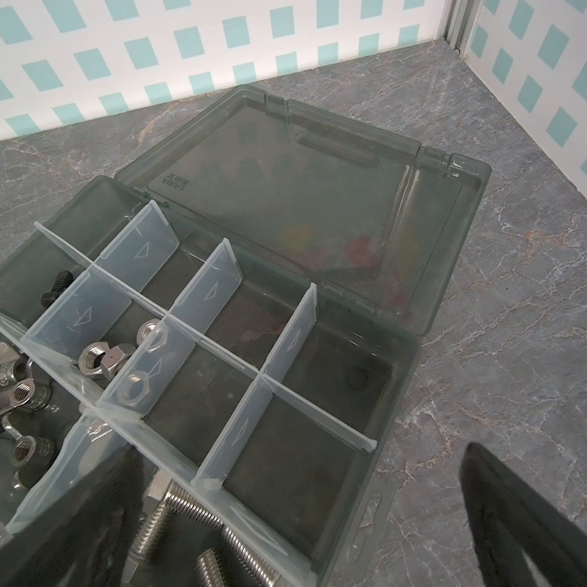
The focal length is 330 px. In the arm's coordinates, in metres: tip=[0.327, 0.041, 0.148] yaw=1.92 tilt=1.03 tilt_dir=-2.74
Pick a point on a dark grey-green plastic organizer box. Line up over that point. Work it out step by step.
Dark grey-green plastic organizer box: pixel (278, 233)
Going straight down, the gripper lands at: (317, 486)
Offset right in the image ≈ -0.030 m
Offset up in the image ≈ 0.191 m
Image right, in the arm's axes = (cos(yaw), sin(yaw)) = (cos(1.92), sin(1.92)) = (-0.342, 0.940)
Image up, in the arm's axes = (-sin(yaw), cos(yaw)) = (-0.940, -0.342)
Move = offset right × image right + offset up × image up = -0.030 × (-0.342, 0.940) + 0.191 × (-0.940, -0.342) = (-0.169, -0.094) m
Goal = tip + move = (0.327, 0.041) + (-0.169, -0.094) = (0.158, -0.053) m
Distance to move = √((-0.169)² + (-0.094)²) = 0.193 m
Lined up already (within 0.02 m)? 0.193 ≥ 0.02, so no
